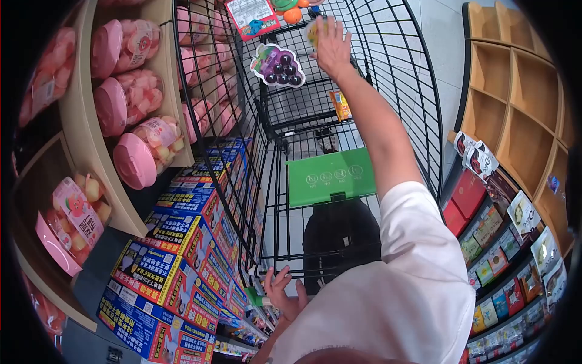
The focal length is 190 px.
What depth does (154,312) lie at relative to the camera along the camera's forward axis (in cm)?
23.7

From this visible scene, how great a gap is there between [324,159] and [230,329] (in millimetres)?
1358

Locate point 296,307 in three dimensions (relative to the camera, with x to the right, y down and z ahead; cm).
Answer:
(0.4, 26.7, 35.8)

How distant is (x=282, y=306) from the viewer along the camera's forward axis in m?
0.358

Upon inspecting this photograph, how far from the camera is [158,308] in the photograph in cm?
24.9

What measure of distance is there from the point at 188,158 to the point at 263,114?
0.306 meters

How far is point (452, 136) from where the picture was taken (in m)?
0.903

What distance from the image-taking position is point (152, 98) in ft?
1.094

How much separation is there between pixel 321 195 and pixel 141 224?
450 millimetres

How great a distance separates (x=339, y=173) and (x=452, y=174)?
1.235m

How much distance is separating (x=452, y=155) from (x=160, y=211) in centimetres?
170.4

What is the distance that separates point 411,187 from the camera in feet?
0.681

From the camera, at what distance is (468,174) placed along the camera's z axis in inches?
33.98

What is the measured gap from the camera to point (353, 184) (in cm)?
47.1

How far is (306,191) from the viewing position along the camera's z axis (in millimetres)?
501

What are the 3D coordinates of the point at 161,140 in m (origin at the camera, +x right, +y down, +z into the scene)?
(-0.317, -0.113, 0.351)

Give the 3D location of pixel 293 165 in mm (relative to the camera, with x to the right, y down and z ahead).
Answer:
(-1, -71, 562)

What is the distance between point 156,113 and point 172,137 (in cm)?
11.3
